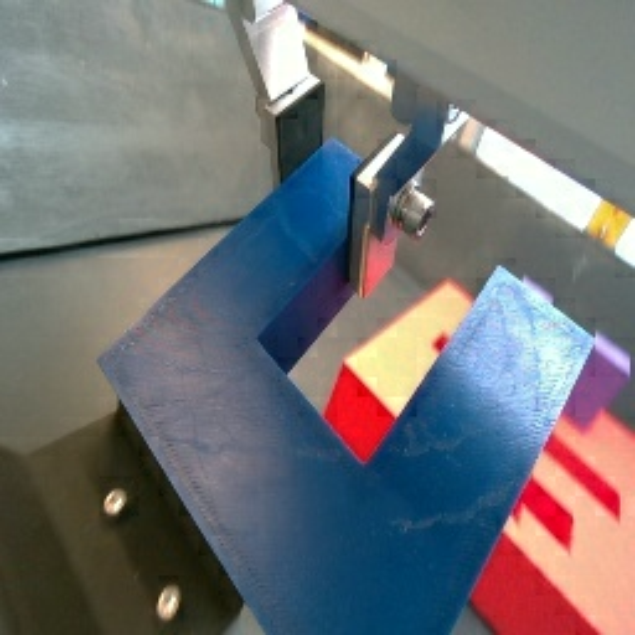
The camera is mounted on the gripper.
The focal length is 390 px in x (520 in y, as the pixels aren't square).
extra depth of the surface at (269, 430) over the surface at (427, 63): 3.2 cm
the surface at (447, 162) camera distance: 52.2 cm
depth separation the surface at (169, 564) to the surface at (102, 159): 15.8 cm
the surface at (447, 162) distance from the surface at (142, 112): 38.0 cm
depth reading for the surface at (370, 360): 29.4 cm
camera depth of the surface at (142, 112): 39.3 cm
